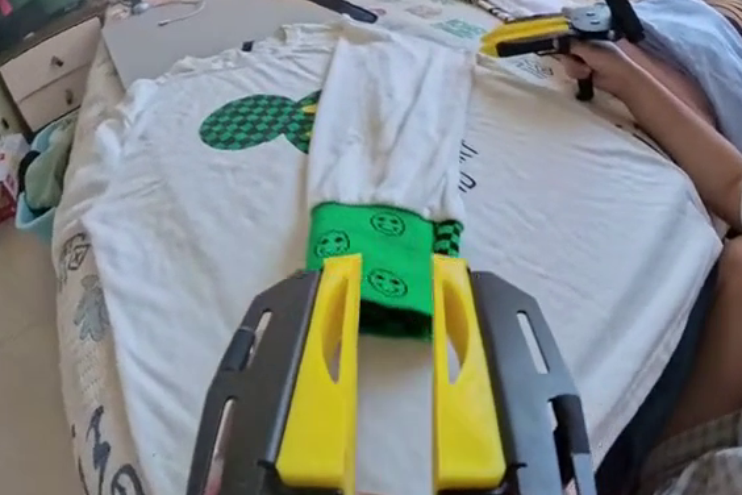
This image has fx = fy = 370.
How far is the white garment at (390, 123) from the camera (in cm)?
45.9
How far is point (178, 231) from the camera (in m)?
0.324
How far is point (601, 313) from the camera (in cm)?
28.1
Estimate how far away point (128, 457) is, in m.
0.194
